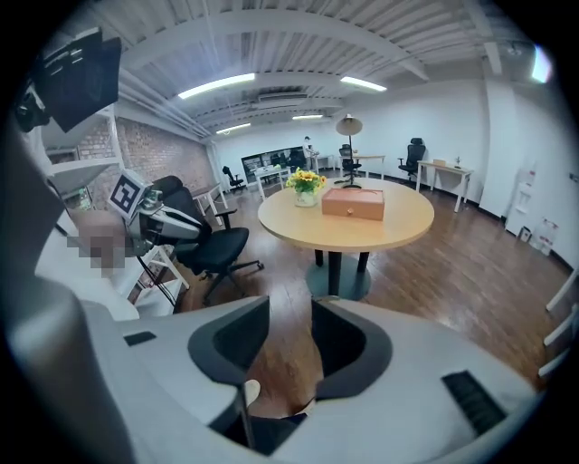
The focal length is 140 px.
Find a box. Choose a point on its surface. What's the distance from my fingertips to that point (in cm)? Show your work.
Where the fingertips would meet: pixel (281, 292), depth ~ 10.7 cm
Box: pixel (353, 204), depth ~ 47.1 cm
Ahead = object depth - fingertip depth = 47.1 - 10.7 = 36.4 cm
Right of the fingertips ~ 23.7 cm
Down from the fingertips ~ -14.1 cm
Total distance = sqrt(ahead**2 + right**2 + down**2) = sqrt(36.4**2 + 23.7**2 + (-14.1)**2) = 45.7 cm
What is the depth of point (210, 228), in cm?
123.4
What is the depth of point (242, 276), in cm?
130.4
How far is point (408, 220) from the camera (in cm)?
40.1
